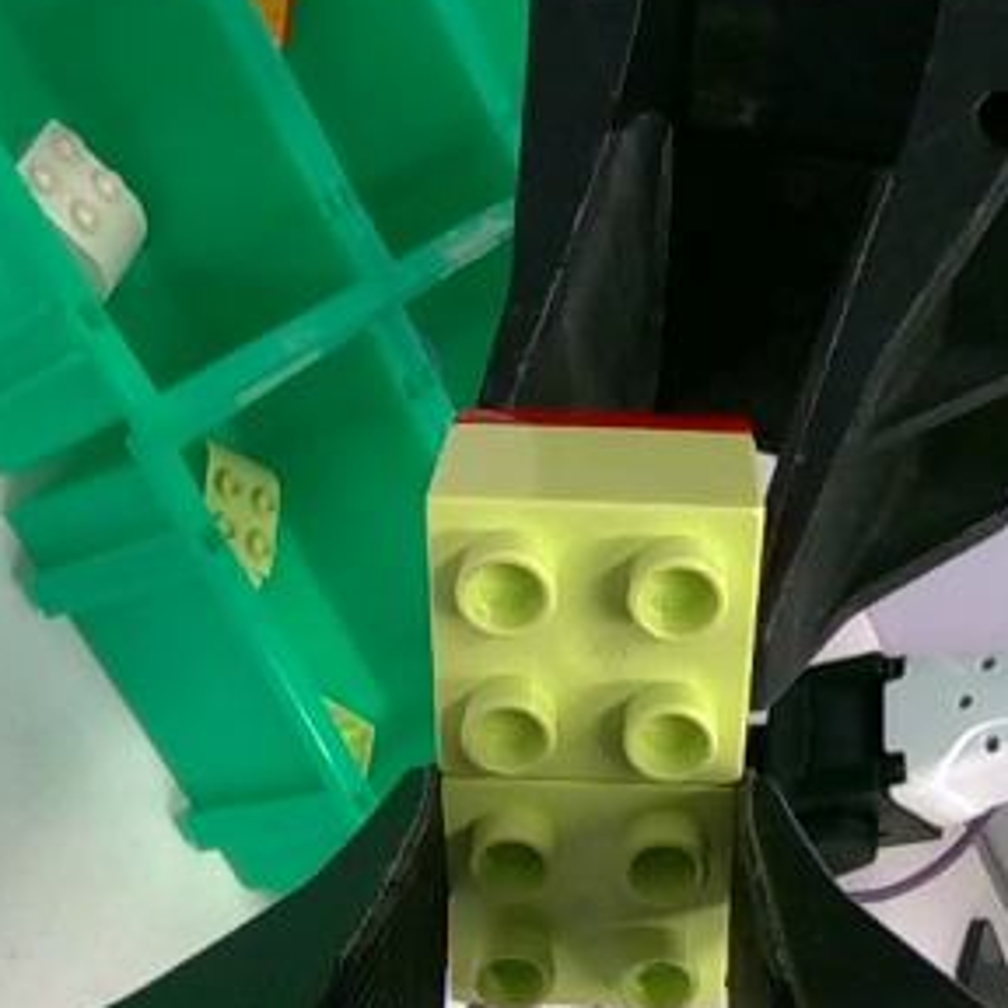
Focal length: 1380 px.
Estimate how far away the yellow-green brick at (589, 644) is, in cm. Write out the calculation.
Physical size ≈ 3.4 cm
Opposite edges: (585, 778), (598, 428)
Apparent size = √((598 - 585)² + (778 - 428)²) = 350 px
Depth = focal length · physical size / apparent size = 1380 · 3.4 / 350 = 13.4 cm
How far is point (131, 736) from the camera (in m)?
0.431
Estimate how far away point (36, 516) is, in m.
0.400
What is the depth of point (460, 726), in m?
0.134
